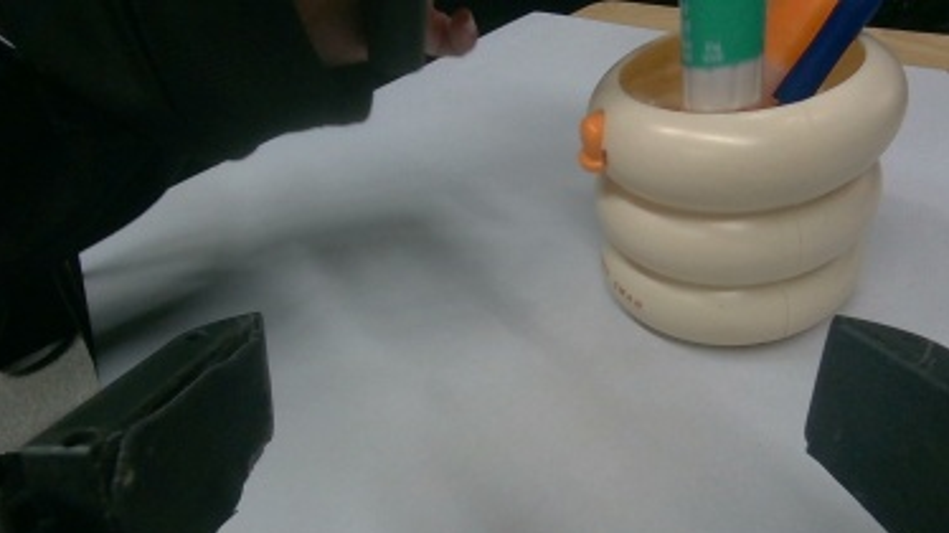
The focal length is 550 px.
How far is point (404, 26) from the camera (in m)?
0.207
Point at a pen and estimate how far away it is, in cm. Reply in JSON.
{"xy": [729, 29], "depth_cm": 16.7}
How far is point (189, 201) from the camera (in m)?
0.459
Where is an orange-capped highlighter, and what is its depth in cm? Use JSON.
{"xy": [785, 44], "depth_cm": 18.7}
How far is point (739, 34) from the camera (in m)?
0.168
